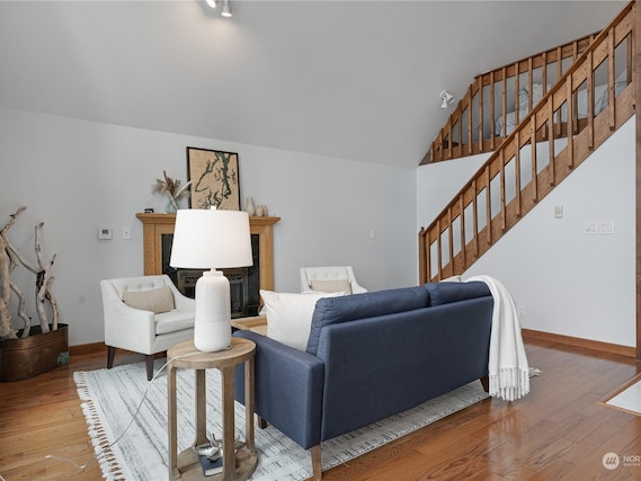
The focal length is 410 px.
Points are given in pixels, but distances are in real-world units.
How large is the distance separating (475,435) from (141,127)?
164 inches

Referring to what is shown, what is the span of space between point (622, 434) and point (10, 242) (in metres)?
4.82

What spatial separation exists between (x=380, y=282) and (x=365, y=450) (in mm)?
4306

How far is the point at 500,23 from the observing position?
496 centimetres

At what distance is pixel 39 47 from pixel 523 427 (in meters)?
4.61

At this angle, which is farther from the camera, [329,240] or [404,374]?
[329,240]

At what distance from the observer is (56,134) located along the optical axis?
3.92 meters

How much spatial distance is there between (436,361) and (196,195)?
3.32 meters

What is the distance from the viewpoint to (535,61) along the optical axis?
533cm

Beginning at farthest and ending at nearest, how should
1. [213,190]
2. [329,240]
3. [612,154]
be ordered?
[329,240], [213,190], [612,154]

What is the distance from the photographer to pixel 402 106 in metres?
5.52

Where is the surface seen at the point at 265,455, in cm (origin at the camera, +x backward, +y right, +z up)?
(-211, -29, -112)

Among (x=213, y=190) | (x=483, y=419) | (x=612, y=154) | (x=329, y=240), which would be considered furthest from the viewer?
(x=329, y=240)

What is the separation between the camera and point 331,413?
191 cm

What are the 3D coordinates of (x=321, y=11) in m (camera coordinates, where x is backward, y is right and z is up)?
(-3.96, 0.01, 2.24)

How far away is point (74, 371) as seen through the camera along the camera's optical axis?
349cm

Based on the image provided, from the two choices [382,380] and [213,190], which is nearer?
[382,380]

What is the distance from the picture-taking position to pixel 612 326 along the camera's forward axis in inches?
153

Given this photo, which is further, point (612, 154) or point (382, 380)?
point (612, 154)

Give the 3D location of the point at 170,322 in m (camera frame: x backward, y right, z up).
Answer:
(-3.40, -1.25, -0.69)

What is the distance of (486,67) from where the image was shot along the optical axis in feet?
18.4

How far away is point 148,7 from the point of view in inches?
135

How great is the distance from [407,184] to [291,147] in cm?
224
